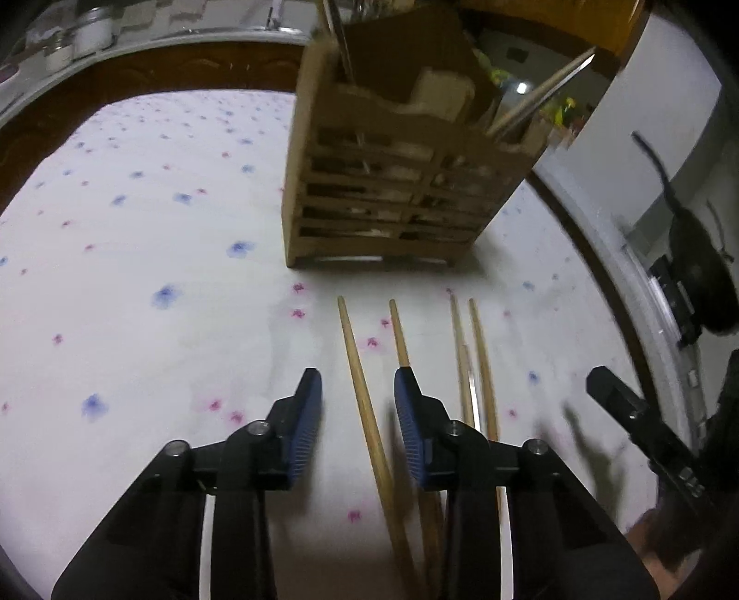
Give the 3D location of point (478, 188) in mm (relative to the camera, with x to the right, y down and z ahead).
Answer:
(78, -73, 158)

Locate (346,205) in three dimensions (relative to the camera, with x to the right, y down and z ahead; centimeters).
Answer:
(-0.5, -5.4, 15.0)

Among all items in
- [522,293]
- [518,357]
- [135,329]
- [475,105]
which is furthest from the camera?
[522,293]

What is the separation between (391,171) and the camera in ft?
0.45

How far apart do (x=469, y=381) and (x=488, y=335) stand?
0.05 meters

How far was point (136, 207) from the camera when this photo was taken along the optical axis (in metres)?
0.17

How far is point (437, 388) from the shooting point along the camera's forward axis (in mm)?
163

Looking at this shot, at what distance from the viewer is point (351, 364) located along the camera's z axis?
156mm

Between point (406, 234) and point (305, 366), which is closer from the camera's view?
point (305, 366)

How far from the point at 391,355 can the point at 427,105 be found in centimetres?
14.9

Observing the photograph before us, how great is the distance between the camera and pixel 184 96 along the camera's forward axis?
0.980ft

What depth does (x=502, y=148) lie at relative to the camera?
130mm

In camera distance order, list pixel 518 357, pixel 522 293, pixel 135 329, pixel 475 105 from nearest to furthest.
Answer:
pixel 135 329
pixel 475 105
pixel 518 357
pixel 522 293

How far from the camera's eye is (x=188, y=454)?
6.6cm

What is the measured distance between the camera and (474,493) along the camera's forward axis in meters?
0.05

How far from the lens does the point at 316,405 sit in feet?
0.39

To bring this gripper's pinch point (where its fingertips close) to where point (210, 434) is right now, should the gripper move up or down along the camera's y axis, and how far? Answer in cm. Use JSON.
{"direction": "down", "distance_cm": 2.7}

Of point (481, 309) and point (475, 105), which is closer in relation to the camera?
point (475, 105)

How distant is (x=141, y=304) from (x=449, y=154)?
19.3 centimetres

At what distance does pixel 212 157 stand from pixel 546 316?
0.36m

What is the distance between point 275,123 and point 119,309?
0.28 meters

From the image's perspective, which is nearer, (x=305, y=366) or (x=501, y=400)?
(x=305, y=366)

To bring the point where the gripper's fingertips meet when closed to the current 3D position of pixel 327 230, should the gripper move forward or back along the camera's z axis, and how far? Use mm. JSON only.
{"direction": "forward", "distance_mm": 34}

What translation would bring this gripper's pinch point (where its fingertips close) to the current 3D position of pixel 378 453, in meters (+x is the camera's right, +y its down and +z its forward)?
(0.012, 0.042, 0.001)

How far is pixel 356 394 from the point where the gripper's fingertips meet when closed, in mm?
22

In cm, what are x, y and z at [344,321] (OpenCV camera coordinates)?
(-0.7, 1.1, 17.0)

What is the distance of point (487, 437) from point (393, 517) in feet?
0.26
